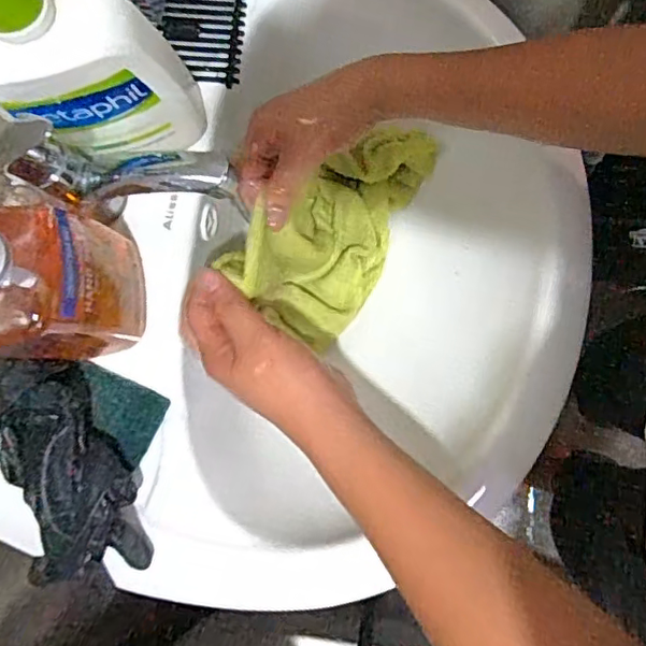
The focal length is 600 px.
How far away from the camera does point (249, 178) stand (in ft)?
1.34

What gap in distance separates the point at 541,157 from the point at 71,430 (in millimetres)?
354

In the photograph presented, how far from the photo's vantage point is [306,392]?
1.177ft

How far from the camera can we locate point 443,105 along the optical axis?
14.25 inches

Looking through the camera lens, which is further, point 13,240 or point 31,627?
point 31,627

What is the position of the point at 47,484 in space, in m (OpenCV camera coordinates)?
(-0.155, 0.087, 0.399)

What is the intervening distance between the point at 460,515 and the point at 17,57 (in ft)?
1.06

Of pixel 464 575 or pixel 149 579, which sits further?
pixel 149 579

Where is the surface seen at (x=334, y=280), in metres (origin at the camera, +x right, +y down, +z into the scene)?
(0.012, -0.038, 0.492)

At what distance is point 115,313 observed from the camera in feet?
1.26

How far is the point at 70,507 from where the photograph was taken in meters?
0.40

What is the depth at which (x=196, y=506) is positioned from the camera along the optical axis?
0.41 meters

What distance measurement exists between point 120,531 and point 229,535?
6.3cm

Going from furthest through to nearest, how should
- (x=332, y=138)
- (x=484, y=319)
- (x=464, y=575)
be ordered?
(x=484, y=319)
(x=332, y=138)
(x=464, y=575)

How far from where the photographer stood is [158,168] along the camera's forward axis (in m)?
0.36

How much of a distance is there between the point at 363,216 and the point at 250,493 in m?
0.23

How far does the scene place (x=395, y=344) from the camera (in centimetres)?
50.1

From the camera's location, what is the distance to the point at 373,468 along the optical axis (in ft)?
1.11

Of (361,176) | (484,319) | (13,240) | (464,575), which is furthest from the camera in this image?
(361,176)

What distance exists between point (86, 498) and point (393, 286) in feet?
0.86

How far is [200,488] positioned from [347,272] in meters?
0.19

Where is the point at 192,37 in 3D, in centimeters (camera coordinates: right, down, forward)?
(-9.9, -22.0, 44.2)
